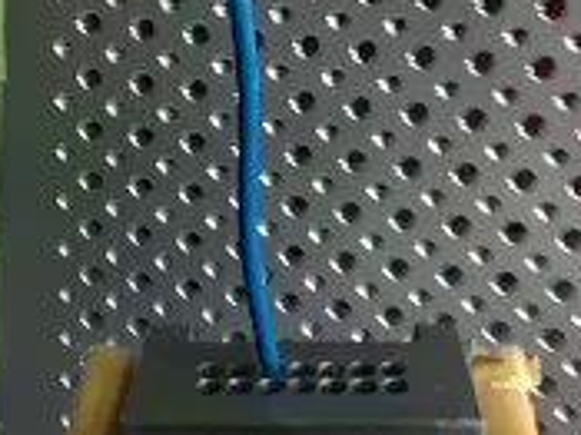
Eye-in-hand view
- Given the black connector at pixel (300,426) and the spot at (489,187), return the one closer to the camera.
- The black connector at pixel (300,426).
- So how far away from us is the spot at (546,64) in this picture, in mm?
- Approx. 330 millimetres.
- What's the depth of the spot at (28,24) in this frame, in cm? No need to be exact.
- Approx. 36 centimetres.
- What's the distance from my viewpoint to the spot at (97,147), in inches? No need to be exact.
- Approx. 15 inches.
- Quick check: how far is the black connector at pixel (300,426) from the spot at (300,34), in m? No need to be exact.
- Approx. 0.24 metres.
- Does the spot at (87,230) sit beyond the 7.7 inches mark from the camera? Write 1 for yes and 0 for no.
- 1
